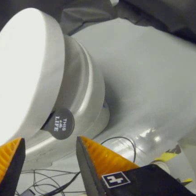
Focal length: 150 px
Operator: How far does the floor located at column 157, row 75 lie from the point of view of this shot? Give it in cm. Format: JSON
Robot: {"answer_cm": 59.7}
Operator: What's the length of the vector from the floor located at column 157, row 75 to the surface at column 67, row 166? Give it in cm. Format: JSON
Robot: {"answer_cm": 62.1}
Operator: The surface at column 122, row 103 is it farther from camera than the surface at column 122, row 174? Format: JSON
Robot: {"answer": true}
